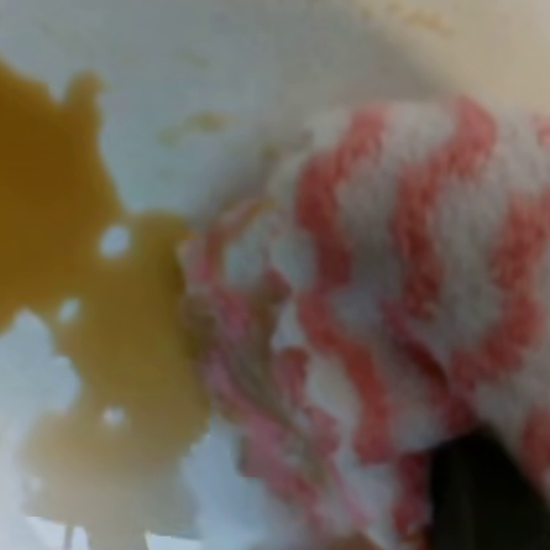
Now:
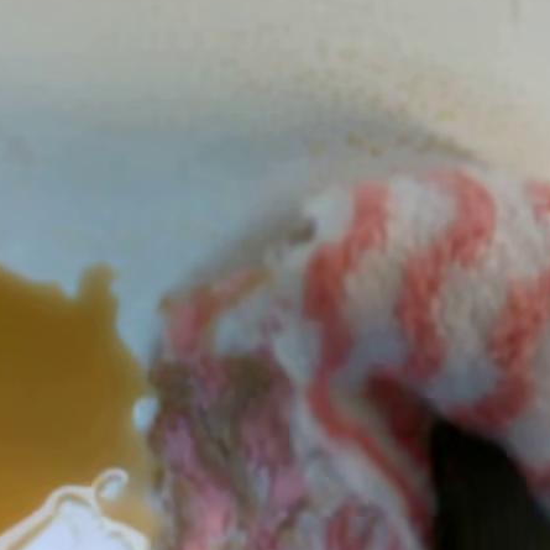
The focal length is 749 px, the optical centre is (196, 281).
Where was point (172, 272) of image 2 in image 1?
[156, 202]
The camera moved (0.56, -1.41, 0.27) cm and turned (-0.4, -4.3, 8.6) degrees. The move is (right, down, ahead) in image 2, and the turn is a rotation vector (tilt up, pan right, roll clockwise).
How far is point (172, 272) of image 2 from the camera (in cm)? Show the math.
Same point in image 1: (156, 202)
Lens distortion: small
Without the rotation = (156, 202) rotated by (0.4, 4.3, -8.6) degrees = (200, 200)
Shift in y = 200 - 272 = -72 px
Pixels from centre = 200 - 281 = -81 px
Depth = (focal length * move down - pixels from centre * move ahead) / shift = (749 * (-1.41) - (-81) * 0.27) / (-72) = (-1056.09 - (-21.87)) / (-72) = -1034.22 / (-72) = 14.4 cm
